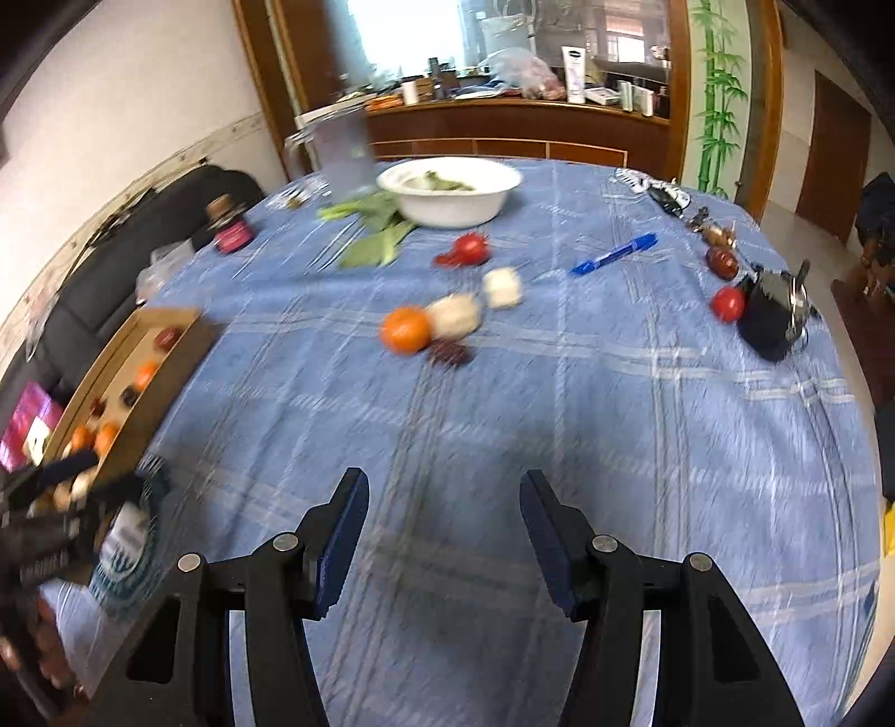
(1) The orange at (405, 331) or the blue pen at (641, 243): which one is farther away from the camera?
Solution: the blue pen
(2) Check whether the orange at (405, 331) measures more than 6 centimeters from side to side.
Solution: no
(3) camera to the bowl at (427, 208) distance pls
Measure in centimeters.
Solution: about 31.2 centimeters
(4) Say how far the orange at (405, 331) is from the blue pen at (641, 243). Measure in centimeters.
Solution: about 26.0 centimeters
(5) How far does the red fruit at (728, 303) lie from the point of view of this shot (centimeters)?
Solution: about 20.3 centimeters
